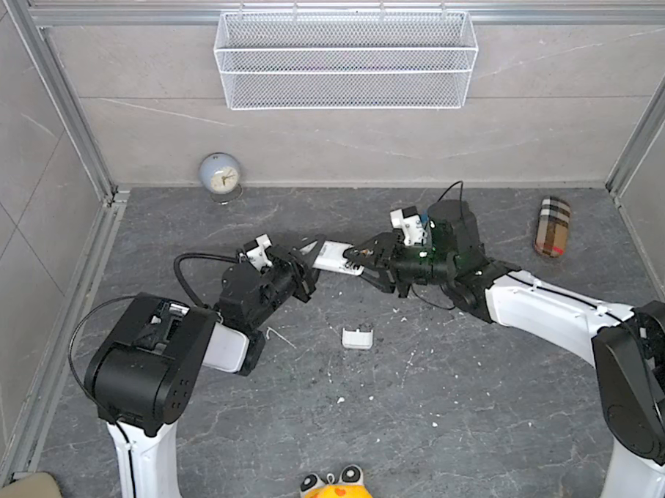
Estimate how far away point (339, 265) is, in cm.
87.1
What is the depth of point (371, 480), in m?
0.833
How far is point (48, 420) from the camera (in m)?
0.901
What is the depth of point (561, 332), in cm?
58.6
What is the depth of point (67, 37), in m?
0.981
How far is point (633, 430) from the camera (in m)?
0.511
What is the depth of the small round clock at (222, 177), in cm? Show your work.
Edge pixels: (207, 154), (237, 200)
True span ≈ 12.0 cm
Span in the image = √((237 − 207)² + (200 − 154)²) = 55 px
Focal length ≈ 530 px
Distance = focal length × true span ÷ span in the image = 530 × 12.0 ÷ 55 = 115.6 cm
